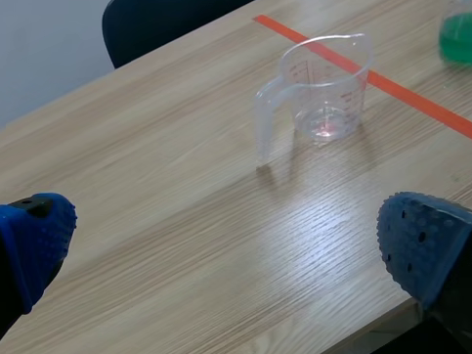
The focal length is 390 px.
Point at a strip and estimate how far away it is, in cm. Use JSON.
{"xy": [459, 123], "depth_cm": 38.9}
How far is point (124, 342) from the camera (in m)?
0.335
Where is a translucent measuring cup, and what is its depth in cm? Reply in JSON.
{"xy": [328, 88], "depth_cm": 36.4}
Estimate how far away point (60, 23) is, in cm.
97.6
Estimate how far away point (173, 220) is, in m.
0.415
